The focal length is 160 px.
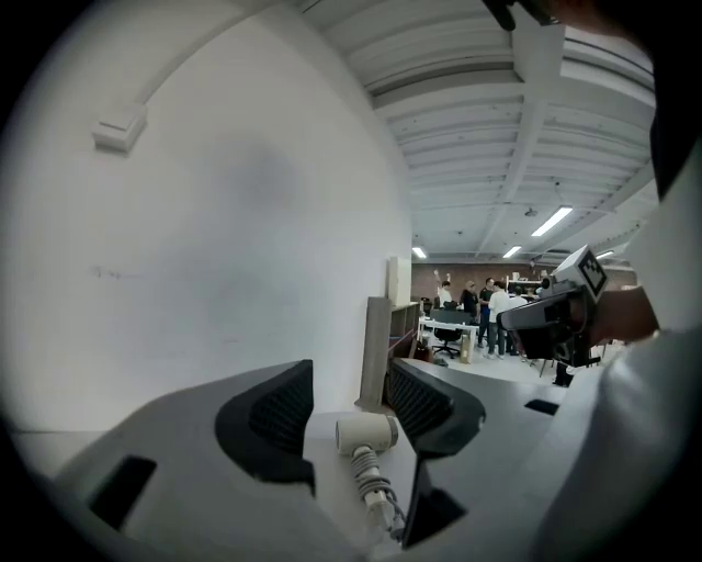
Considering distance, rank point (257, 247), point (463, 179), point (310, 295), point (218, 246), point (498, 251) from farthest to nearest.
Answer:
point (498, 251) > point (463, 179) > point (310, 295) > point (257, 247) > point (218, 246)

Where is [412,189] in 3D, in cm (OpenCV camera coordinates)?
(96.2, -140.9, 230.5)

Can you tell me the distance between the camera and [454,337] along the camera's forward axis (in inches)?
126.70

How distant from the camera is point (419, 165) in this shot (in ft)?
5.734

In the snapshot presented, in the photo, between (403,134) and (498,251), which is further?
(498,251)

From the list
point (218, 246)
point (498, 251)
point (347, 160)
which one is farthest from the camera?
point (498, 251)

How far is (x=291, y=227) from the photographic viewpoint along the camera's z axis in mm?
480

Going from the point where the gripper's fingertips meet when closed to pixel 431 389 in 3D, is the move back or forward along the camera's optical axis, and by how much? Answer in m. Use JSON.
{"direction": "back", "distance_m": 0.053}

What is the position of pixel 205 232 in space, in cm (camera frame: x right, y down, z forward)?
(-31.4, -10.3, 28.4)

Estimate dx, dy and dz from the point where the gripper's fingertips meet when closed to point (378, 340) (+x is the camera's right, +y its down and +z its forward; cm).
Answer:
(14.4, 27.7, 75.2)

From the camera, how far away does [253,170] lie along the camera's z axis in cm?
35.7

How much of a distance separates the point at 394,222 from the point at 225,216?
3.925ft

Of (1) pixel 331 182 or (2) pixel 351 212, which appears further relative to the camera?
(2) pixel 351 212

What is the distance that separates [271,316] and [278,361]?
0.143 m

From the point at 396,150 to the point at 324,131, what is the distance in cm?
121.4

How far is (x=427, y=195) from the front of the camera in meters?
2.415

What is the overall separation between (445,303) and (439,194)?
264.0 centimetres

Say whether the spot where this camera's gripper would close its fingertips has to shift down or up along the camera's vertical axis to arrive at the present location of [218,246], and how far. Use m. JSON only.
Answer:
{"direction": "up", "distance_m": 0.129}

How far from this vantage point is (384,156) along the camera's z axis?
1.108 m

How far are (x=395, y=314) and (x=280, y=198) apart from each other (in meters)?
1.004

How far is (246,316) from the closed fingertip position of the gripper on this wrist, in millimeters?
379

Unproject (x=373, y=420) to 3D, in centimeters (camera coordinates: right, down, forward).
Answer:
(4.6, 29.1, 28.0)

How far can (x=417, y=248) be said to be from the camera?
476.8 centimetres

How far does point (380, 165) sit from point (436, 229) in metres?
3.484

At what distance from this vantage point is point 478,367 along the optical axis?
2.578m

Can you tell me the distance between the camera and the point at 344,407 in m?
0.759

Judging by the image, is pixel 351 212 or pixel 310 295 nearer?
pixel 310 295
